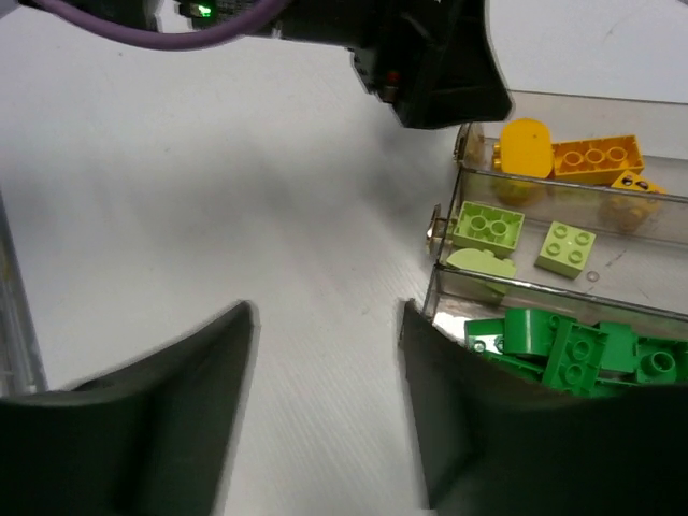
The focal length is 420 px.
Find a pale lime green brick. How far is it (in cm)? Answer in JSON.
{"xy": [567, 246], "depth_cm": 31.3}
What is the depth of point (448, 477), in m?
0.081
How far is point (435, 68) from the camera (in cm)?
23.4
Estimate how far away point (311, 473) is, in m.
0.314
